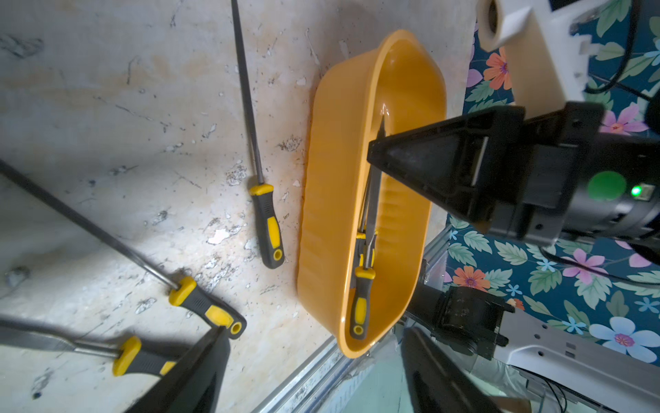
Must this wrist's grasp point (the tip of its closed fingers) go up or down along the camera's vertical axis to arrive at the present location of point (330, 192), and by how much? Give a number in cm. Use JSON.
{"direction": "up", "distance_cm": 6.1}

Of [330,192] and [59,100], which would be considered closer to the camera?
[59,100]

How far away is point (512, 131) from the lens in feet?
0.391

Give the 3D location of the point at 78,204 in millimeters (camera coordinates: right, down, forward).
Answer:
(-111, -1, 106)

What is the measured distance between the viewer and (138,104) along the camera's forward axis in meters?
0.115

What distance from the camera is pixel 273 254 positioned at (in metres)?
0.173

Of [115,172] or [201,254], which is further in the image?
[201,254]

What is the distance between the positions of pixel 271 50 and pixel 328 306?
0.597 ft

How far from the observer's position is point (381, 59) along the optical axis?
5.80 inches

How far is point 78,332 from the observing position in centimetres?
11.4

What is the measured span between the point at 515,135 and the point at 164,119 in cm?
18.6

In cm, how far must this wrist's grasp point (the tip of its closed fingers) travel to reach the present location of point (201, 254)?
9.9

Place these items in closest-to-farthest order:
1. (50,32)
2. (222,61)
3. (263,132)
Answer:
(50,32) < (222,61) < (263,132)

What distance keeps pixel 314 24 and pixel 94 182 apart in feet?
0.586

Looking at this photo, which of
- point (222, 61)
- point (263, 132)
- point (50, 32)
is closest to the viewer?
point (50, 32)

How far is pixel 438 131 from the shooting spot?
0.456ft

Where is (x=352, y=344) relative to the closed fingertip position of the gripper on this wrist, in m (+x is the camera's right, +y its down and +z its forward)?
(0.030, 0.065, 0.112)

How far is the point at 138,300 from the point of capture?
0.428ft

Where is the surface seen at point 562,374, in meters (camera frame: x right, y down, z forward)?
(0.274, 0.175, 0.258)

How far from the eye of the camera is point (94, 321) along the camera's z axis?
11.8 cm

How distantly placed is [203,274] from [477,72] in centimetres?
67.2

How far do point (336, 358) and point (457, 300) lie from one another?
21.0 cm

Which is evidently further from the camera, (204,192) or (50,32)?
(204,192)

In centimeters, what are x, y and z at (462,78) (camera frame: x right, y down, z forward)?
(30.8, -25.9, 49.3)

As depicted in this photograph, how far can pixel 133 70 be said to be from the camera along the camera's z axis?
0.366ft

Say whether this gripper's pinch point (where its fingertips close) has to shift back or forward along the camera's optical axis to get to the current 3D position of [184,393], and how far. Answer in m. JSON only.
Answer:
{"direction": "back", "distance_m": 0.029}

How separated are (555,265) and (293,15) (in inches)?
27.64
